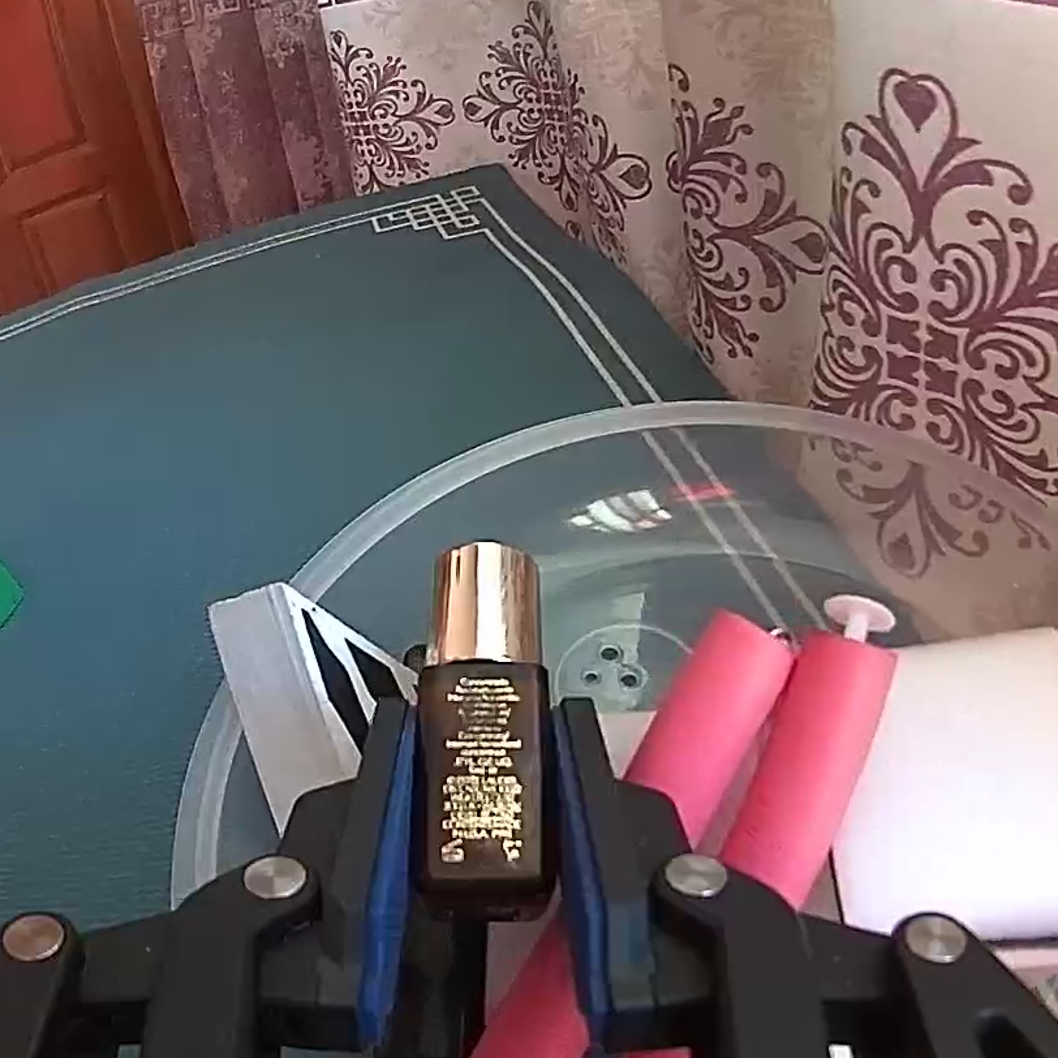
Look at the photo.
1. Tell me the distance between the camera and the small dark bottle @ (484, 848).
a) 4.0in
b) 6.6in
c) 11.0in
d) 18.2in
a)
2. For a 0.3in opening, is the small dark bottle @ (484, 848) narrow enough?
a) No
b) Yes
a)
